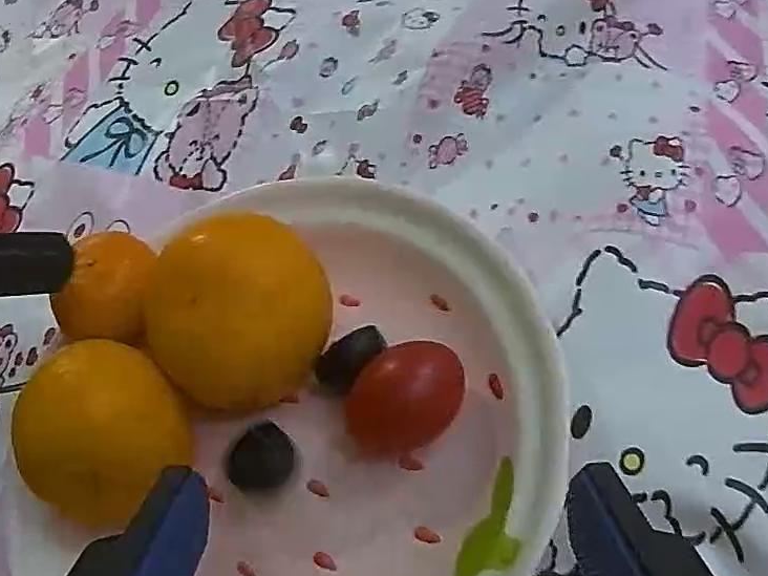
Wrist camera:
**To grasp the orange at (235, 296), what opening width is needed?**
60 mm.

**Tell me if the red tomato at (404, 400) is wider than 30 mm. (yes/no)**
Yes.

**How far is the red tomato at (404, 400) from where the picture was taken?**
184 mm.

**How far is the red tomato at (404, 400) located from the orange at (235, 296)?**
59 mm.

